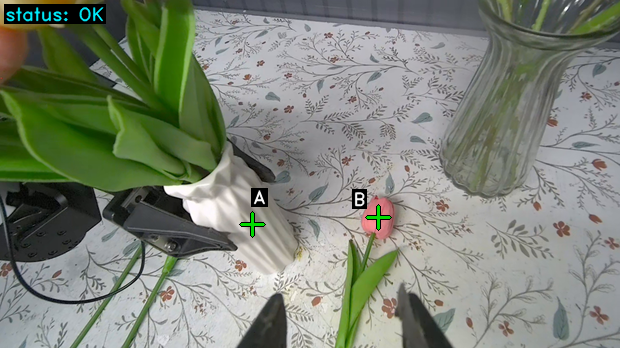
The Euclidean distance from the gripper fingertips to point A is 0.18 metres.
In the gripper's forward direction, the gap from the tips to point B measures 0.19 metres.
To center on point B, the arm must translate right.
